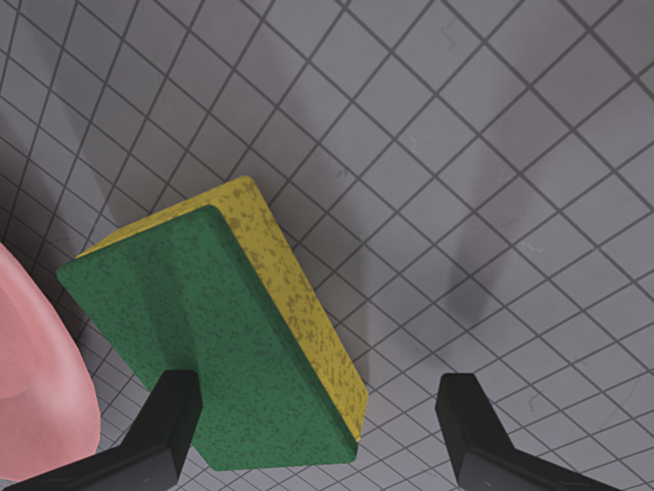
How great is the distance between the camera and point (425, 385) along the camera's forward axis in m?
0.134

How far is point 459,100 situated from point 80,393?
0.168 metres

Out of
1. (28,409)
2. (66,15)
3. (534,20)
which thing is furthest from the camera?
(28,409)

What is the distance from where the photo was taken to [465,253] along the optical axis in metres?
0.108

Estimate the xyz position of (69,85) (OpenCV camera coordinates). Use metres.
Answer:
(-0.071, -0.044, 0.112)

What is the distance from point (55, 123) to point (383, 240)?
0.102 m

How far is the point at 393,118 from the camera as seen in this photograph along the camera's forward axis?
96mm

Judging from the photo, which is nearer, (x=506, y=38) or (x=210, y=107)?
(x=506, y=38)

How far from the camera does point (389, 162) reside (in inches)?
3.98

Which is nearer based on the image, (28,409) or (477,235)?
(477,235)

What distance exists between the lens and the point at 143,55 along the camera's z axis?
0.103 m

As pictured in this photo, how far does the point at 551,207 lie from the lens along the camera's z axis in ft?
0.317

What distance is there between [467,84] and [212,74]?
6.1cm

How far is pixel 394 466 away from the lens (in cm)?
15.8

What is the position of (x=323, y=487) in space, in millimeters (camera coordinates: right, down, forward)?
(-1, 106, 177)

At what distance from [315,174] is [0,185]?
0.366 feet

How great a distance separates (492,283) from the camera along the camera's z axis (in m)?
0.110

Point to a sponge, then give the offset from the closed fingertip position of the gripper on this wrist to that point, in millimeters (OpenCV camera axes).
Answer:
[227,329], offset (-24, -20, -12)
